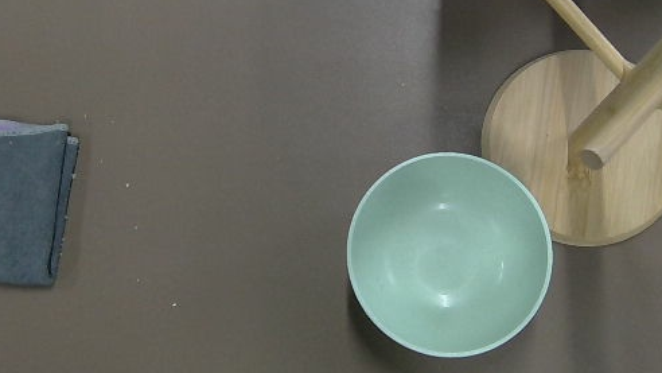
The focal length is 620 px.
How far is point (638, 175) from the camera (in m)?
0.461
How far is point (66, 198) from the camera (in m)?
0.488
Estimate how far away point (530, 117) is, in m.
0.475
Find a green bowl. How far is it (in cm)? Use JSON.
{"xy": [450, 253], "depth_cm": 45.6}
